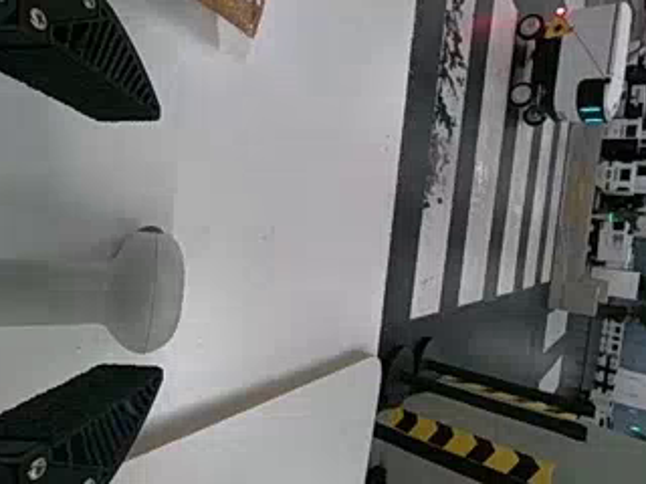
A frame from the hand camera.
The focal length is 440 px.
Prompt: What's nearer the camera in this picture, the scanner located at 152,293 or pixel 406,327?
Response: the scanner located at 152,293

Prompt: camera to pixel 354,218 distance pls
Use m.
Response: 0.484 metres

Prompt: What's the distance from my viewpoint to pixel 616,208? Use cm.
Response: 831.1 centimetres

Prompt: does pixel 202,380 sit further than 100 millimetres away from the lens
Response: yes

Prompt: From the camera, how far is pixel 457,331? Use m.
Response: 3.091 metres

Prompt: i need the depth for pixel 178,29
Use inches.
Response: 11.4 inches

